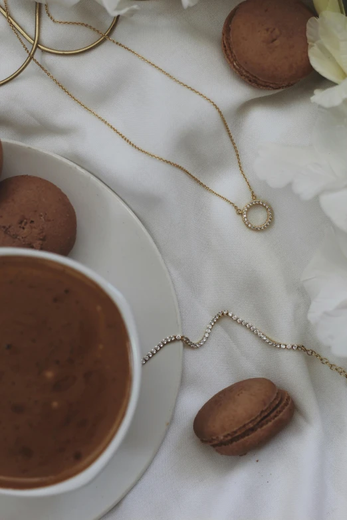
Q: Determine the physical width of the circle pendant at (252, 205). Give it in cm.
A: 1.4 cm.
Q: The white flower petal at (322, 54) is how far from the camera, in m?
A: 0.325 m.
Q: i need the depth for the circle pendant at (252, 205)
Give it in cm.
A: 35.6 cm.
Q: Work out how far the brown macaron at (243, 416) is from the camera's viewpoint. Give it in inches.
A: 12.8 in.
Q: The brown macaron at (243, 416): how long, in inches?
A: 1.7 in.
